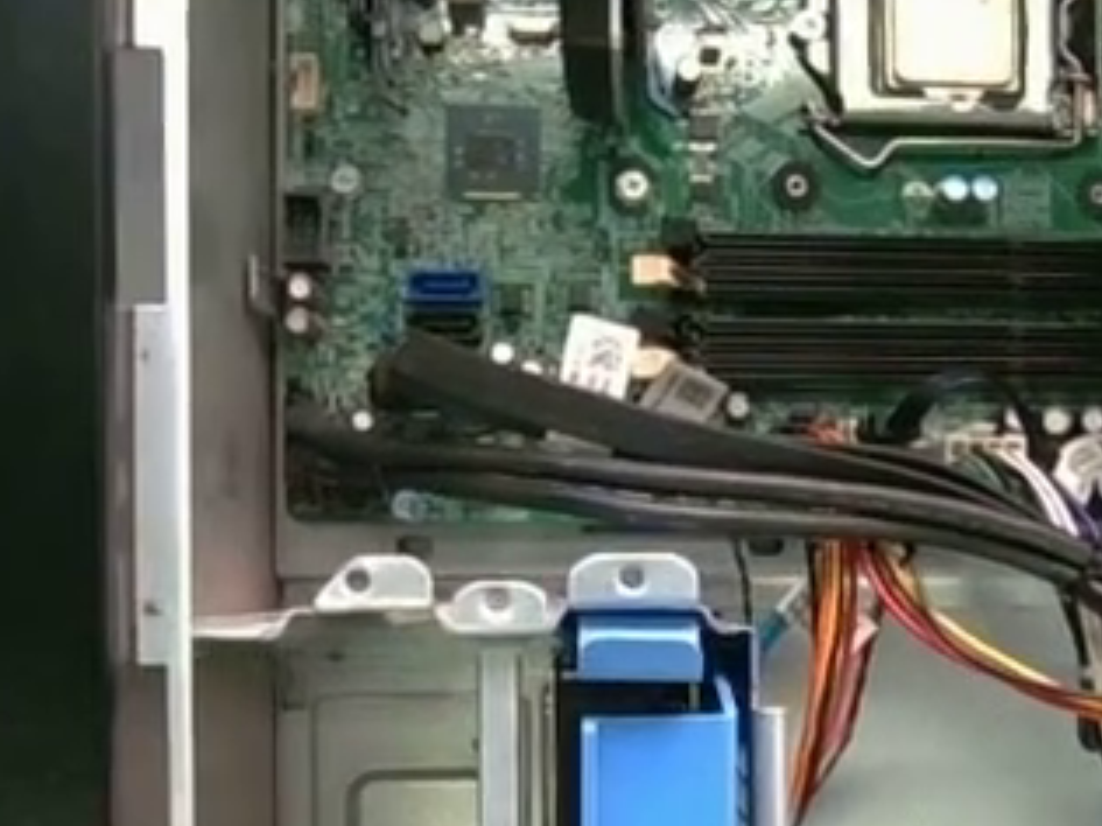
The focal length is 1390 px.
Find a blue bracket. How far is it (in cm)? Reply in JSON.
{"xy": [662, 778], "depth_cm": 18.6}
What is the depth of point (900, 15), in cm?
32.7
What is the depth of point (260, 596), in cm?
30.3
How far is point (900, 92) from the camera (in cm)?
32.8
